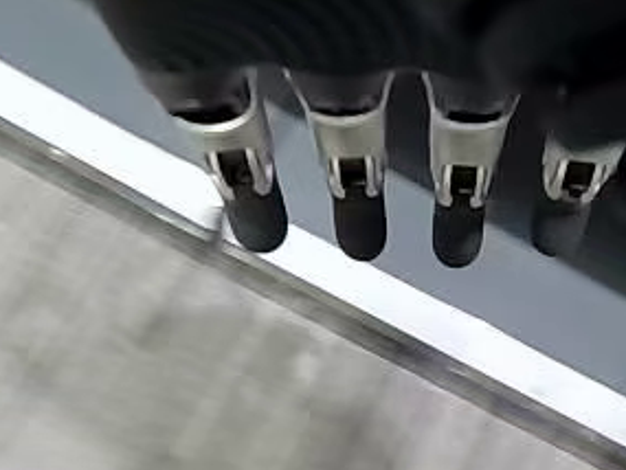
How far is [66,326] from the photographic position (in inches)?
25.88

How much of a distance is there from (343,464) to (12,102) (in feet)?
1.211

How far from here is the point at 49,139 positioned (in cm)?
56.1

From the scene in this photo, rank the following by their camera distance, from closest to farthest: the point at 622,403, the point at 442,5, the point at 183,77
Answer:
the point at 442,5 → the point at 183,77 → the point at 622,403

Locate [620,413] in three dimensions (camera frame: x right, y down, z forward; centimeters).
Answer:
(22.8, 13.0, 47.1)

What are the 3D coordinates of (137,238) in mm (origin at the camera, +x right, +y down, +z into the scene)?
(-154, 8, 683)

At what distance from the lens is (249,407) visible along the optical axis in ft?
2.048

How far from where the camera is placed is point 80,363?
645 mm

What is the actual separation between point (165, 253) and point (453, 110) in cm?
56.8

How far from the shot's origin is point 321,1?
0.088 m

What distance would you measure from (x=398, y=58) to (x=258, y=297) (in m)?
0.574

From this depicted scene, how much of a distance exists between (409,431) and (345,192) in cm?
47.4

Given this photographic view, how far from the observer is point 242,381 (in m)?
0.633

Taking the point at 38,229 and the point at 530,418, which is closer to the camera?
the point at 530,418

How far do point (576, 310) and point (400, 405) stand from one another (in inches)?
7.82

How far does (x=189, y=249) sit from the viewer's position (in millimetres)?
677

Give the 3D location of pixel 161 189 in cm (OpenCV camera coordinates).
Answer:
(-10.4, -2.8, 54.1)

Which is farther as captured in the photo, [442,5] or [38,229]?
[38,229]

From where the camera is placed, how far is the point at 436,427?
61.0 cm

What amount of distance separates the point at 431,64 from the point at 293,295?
0.569 m

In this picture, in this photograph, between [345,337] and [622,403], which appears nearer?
[622,403]

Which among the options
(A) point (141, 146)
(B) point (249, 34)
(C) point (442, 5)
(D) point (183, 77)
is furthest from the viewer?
(A) point (141, 146)

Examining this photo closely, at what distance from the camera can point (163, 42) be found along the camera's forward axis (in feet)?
0.332
